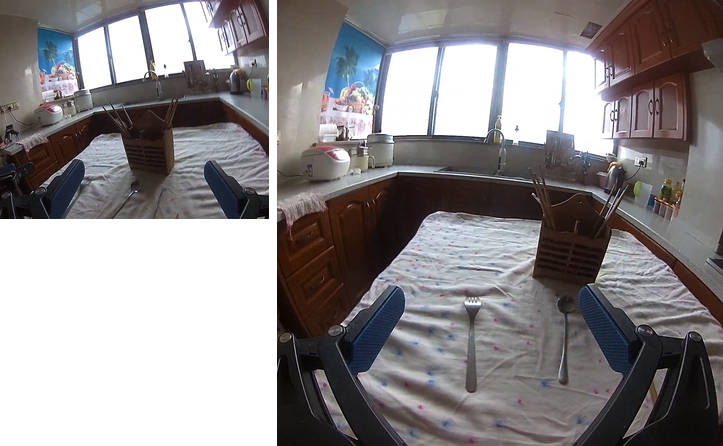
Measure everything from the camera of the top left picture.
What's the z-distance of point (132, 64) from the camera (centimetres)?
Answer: Roughly 225.9 centimetres.
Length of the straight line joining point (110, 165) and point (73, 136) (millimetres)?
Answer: Roughly 1010 millimetres.
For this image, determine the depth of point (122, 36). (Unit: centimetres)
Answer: Roughly 221.2 centimetres.
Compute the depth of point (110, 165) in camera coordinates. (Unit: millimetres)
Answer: Roughly 510 millimetres.
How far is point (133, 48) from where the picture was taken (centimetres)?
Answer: Roughly 219.8 centimetres.
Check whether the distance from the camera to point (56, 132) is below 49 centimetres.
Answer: No.
